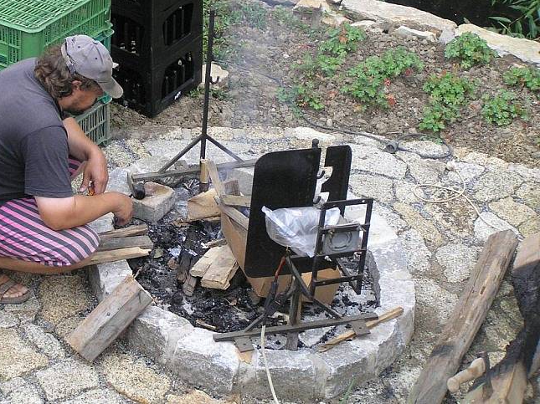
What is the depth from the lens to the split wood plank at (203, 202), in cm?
485.5
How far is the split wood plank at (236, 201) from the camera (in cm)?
444.5
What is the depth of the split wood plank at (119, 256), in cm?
447.7
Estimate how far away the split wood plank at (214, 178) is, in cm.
470.3
